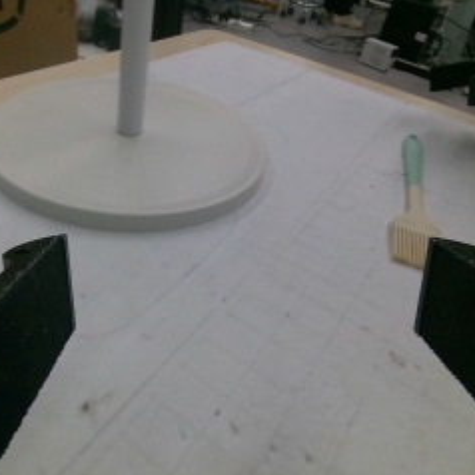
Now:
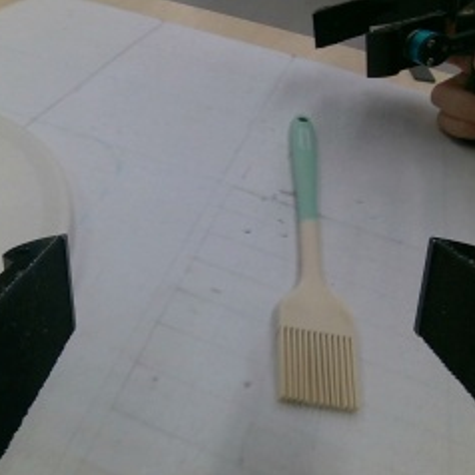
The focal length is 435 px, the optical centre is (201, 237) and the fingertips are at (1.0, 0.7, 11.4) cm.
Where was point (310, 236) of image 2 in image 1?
[415, 193]
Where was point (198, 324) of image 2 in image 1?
[342, 219]
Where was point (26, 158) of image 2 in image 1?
[236, 124]
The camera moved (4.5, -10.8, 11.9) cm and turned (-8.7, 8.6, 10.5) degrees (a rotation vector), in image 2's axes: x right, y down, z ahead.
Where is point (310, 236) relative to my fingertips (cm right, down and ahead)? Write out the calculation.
Same point in image 1: (415, 193)
Lens distortion: small
Corrected for the turn = (415, 193) rotated by (8.7, -8.6, -10.5) degrees = (328, 98)
Disparity in y = 98 − 236 = -138 px
Pixels from centre = 98 − 237 = -139 px
Depth = (focal length × move down − pixels from centre × move ahead) ÷ disparity = (435 × (-10.8) − (-139) × 11.9) ÷ (-138) = (-4698 − (-1654.1)) ÷ (-138) = -3043.9 ÷ (-138) = 22.1 cm
Right of the camera = (x − centre x) × depth ÷ focal length = (310 − 201) × 22.1 ÷ 435 = 5.5 cm
Down from the camera = (y − centre y) × depth ÷ focal length = (236 − 237) × 22.1 ÷ 435 = -0.1 cm
From the fingertips = (right, down, depth) − fingertips = (5.5, -0.1, 22.1) − (1.0, 0.7, 11.4) = (4.5, -0.8, 10.7) cm
Between the fingers? no
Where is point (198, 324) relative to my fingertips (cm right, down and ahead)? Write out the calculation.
Same point in image 1: (342, 219)
Lens distortion: small
Corrected for the turn = (342, 219) rotated by (8.7, -8.6, -10.5) degrees = (264, 135)
Disparity in y = 135 − 324 = -189 px
Pixels from centre = 135 − 237 = -102 px
Depth = (focal length × move down − pixels from centre × move ahead) ÷ disparity = (435 × (-10.8) − (-102) × 11.9) ÷ (-189) = (-4698 − (-1213.8)) ÷ (-189) = -3484.2 ÷ (-189) = 18.4 cm
Right of the camera = (x − centre x) × depth ÷ focal length = (198 − 201) × 18.4 ÷ 435 = -0.1 cm
Down from the camera = (y − centre y) × depth ÷ focal length = (324 − 237) × 18.4 ÷ 435 = 3.7 cm
From the fingertips = (right, down, depth) − fingertips = (-0.1, 3.7, 18.4) − (1.0, 0.7, 11.4) = (-1.1, 3.0, 7.0) cm
Between the fingers? no
